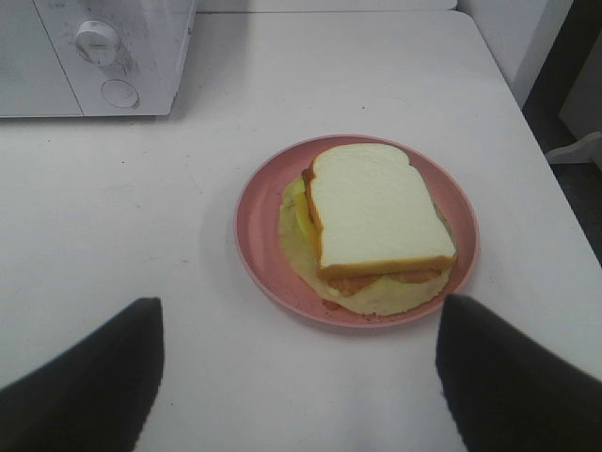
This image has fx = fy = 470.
Prompt: Could you tell me how far apart pixel (546, 395) and the sandwich at (376, 212) really are, in centimeters?
Response: 31.1

Prompt: Tell which is farther away: the sandwich at (376, 212) or pixel (494, 93).
Response: pixel (494, 93)

Prompt: Say how far pixel (532, 44) is from pixel (494, 93). Give it in centimeters.
Response: 6.4

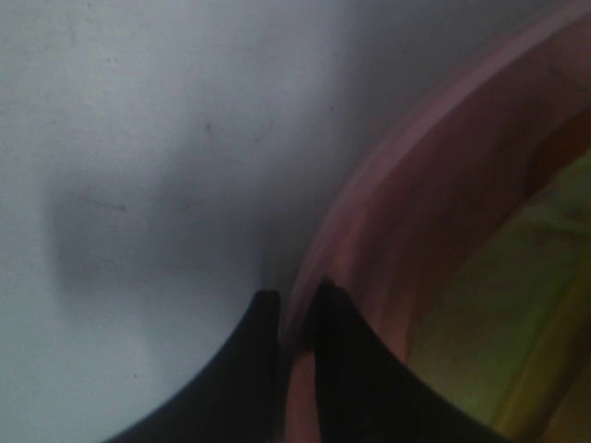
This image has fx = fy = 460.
Prompt: Could you tell me how far apart pixel (73, 218) and pixel (417, 256) really are, in centimeters?
Response: 8.5

Prompt: Say how far the sandwich at (517, 305) is from the pink plate at (415, 211). Give it in centimeters.
Response: 2.9

